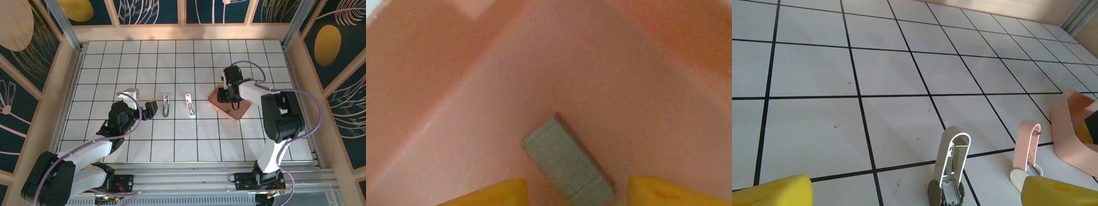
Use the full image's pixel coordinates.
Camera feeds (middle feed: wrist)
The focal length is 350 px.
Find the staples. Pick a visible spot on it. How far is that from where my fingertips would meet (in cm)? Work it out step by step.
Where the fingertips would meet: pixel (576, 195), depth ≈ 9.3 cm
Staples: pixel (568, 167), depth ≈ 9.6 cm
Ahead = object depth - fingertip depth = 9.6 - 9.3 = 0.3 cm
Right of the fingertips ≈ -0.2 cm
Down from the fingertips ≈ -0.7 cm
Distance = √(ahead² + right² + down²) = √(0.3² + (-0.2)² + (-0.7)²) = 0.8 cm
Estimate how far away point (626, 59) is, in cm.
9.6
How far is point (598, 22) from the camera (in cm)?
9.6
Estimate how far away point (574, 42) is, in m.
0.097
